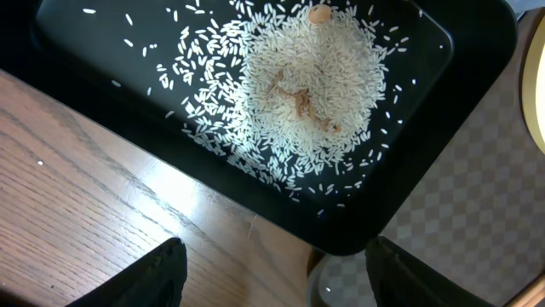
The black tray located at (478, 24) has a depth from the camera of 178 millimetres.
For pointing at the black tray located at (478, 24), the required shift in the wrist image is up.
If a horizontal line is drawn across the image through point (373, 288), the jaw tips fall above it.
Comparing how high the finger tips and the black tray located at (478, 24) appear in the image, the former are lower.
